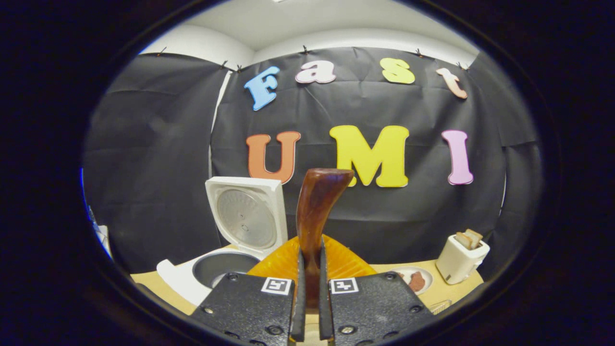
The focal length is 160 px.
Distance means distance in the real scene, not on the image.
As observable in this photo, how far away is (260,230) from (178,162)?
0.87m

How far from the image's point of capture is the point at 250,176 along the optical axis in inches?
31.77

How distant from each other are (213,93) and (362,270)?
1337 millimetres

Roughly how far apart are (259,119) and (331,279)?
0.91 meters

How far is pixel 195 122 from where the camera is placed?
0.76 meters

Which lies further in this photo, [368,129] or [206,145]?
[206,145]

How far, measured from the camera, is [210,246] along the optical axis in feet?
2.39

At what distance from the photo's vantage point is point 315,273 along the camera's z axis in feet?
0.32

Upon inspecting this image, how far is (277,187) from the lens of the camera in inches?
12.19

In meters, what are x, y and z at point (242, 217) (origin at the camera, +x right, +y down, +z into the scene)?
(-0.165, 0.116, 0.348)

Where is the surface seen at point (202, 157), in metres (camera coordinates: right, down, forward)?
(-0.684, -0.136, 0.819)

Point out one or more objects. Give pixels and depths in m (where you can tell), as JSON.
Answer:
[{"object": "toaster", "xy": [462, 258]}, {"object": "wooden spoon", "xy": [317, 206], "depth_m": 0.095}]

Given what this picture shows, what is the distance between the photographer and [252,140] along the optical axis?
2.630 feet

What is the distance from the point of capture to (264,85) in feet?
2.67

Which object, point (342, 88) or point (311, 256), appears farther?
point (342, 88)

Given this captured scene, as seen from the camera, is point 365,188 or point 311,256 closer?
point 311,256

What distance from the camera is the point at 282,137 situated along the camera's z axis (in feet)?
2.46

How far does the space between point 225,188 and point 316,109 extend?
61.0cm
